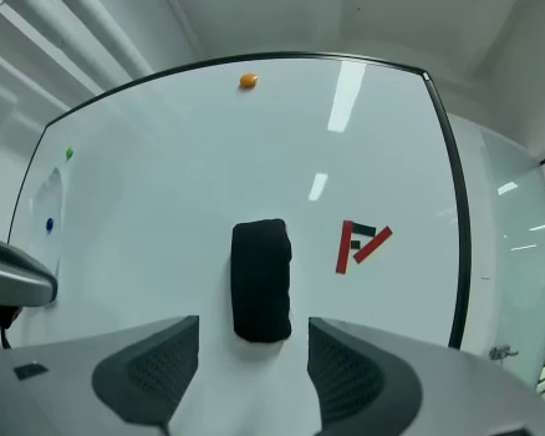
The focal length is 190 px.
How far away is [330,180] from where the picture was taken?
21.7 cm

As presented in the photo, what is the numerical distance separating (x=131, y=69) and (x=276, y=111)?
0.813 m

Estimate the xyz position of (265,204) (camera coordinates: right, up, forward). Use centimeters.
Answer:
(-0.8, 1.5, 21.7)

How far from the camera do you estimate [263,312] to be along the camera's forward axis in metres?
0.155

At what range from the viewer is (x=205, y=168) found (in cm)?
23.8

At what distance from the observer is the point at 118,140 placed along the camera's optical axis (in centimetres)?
28.1

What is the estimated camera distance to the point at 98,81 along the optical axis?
1.800 feet

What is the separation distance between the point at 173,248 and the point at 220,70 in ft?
1.073

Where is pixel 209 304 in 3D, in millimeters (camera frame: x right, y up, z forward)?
(-69, -98, 192)

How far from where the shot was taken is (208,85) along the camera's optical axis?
283mm

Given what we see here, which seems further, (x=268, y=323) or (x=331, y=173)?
(x=331, y=173)

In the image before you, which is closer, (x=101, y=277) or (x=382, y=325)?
(x=382, y=325)

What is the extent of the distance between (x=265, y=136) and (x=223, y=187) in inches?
3.53

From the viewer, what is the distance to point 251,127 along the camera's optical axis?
0.247m

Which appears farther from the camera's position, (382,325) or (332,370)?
(382,325)

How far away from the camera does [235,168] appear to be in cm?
23.3

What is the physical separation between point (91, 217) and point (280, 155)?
1.104 ft

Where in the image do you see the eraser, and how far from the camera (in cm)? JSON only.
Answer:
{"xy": [261, 280], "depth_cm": 16.1}
